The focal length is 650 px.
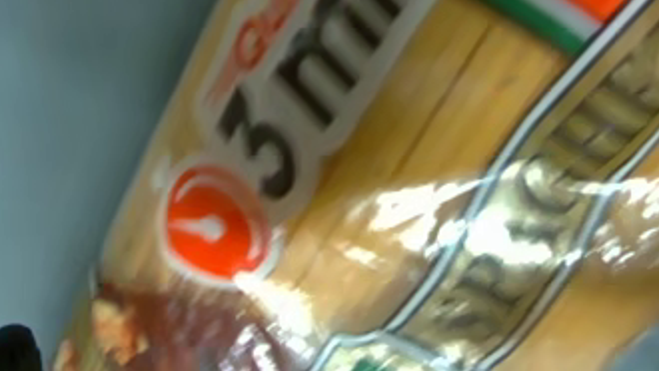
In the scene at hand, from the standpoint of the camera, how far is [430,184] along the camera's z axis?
0.280ft

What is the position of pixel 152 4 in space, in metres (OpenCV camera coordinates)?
(-0.035, -0.036, 0.127)

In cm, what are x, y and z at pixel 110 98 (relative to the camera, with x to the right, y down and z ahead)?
(-4.6, -1.8, 13.7)

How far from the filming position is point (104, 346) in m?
0.114

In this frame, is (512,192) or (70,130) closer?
(512,192)

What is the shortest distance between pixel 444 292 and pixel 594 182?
25 mm

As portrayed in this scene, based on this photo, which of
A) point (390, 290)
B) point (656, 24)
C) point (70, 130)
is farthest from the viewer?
point (70, 130)

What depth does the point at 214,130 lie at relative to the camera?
0.307 ft

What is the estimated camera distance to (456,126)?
81mm

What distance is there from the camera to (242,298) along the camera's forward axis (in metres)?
0.100

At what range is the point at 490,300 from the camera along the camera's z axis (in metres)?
0.092

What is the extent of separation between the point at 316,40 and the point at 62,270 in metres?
0.104

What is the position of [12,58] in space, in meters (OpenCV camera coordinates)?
(-0.067, -0.027, 0.139)

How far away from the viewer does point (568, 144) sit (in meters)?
0.081

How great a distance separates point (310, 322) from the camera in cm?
9.7

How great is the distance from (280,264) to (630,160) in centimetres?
5.0

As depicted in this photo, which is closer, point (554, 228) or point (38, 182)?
point (554, 228)

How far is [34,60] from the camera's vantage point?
0.454ft

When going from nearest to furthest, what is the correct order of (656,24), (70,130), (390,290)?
(656,24), (390,290), (70,130)

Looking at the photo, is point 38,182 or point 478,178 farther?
point 38,182

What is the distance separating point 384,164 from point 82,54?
0.264 ft
